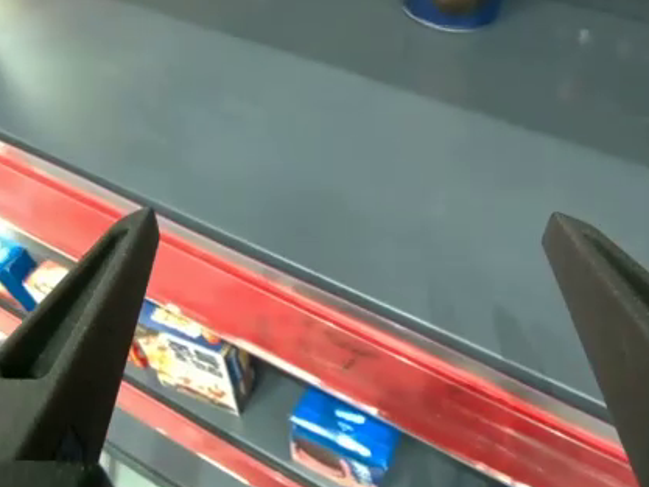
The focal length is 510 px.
closer to viewer point column 109, row 3 vs point column 42, row 89: Point column 42, row 89.
farther one between point column 218, row 358 and point column 389, row 195: Point column 218, row 358.
closer: point column 185, row 35 or point column 397, row 265: Point column 397, row 265.
